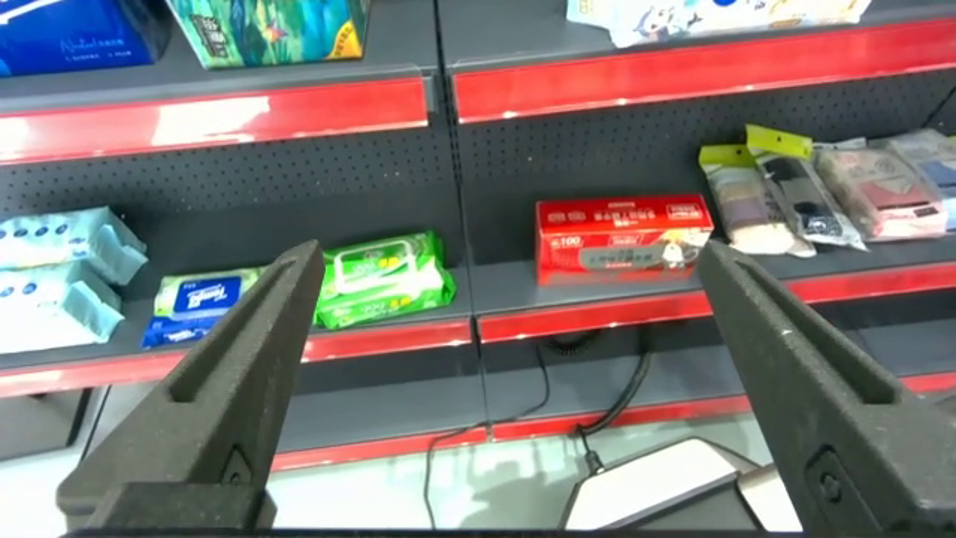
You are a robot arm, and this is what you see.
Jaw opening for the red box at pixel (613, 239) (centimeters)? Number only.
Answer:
11.2
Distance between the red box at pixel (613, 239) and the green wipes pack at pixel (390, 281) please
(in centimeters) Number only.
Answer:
28.0
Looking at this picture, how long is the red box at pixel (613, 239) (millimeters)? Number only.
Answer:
212
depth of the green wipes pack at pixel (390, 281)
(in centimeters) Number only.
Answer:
60.7
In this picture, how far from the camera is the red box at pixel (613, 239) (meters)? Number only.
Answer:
0.595
